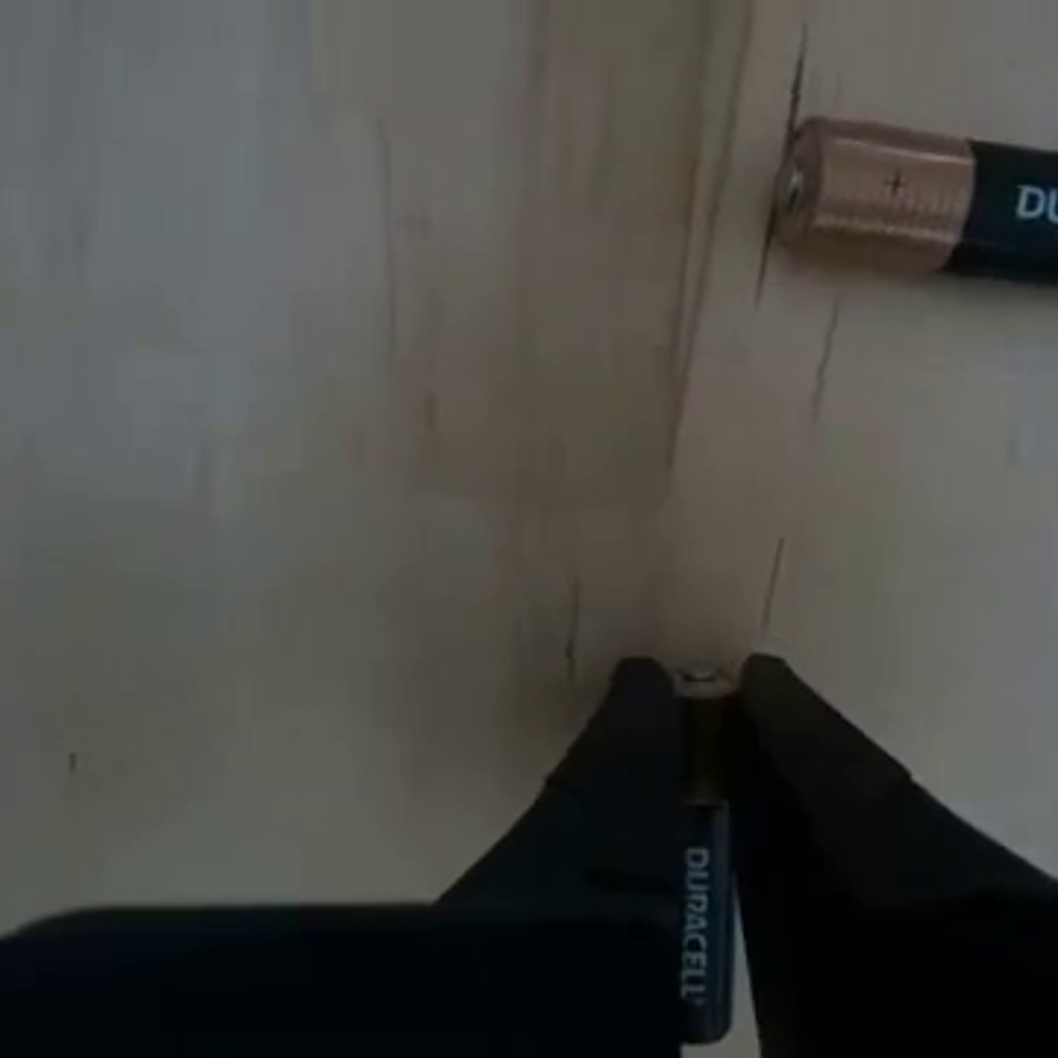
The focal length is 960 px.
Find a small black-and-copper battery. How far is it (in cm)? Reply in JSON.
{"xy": [906, 201], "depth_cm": 9.4}
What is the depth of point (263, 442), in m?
0.102
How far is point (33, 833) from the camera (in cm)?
10.6
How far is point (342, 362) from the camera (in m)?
0.102
